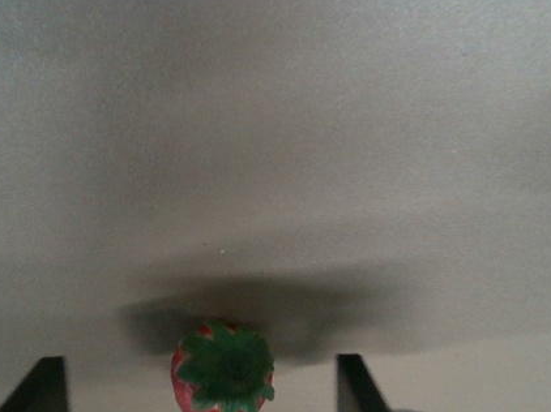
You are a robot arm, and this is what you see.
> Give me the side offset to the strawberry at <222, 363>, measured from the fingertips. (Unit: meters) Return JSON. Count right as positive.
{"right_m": 0.007}
